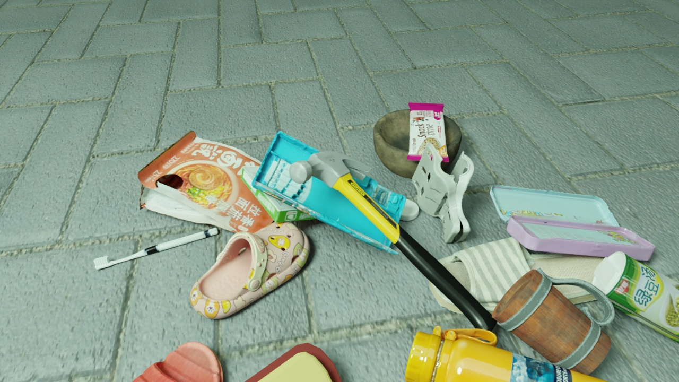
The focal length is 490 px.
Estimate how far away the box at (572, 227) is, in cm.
73.9
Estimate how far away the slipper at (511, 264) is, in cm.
68.3
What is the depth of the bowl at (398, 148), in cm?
91.5
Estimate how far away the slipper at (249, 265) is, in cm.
68.9
